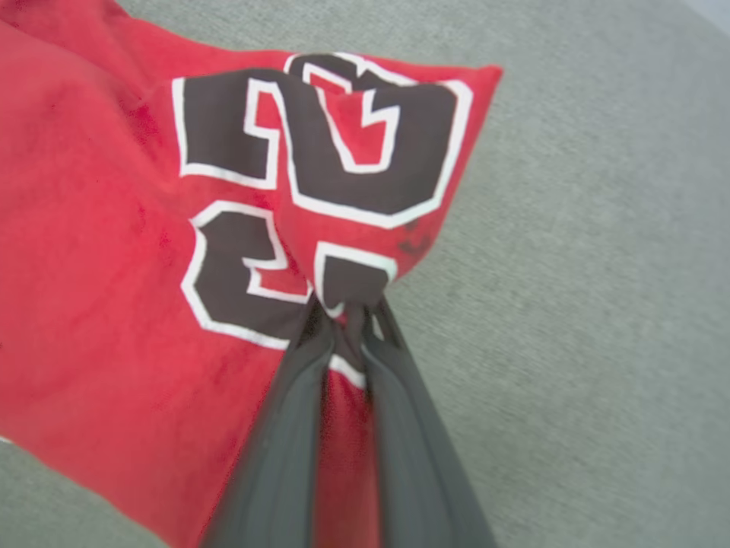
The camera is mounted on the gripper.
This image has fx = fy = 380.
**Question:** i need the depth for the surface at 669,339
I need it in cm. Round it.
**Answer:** 20 cm

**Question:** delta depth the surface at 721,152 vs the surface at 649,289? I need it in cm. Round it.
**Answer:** 3 cm

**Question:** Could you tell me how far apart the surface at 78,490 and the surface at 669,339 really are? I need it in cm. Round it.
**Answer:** 28 cm

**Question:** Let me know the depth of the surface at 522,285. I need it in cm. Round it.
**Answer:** 18 cm

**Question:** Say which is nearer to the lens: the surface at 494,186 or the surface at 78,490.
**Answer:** The surface at 78,490

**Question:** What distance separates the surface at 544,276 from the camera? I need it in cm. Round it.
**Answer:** 18 cm

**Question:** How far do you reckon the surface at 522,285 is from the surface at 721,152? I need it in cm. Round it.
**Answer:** 17 cm

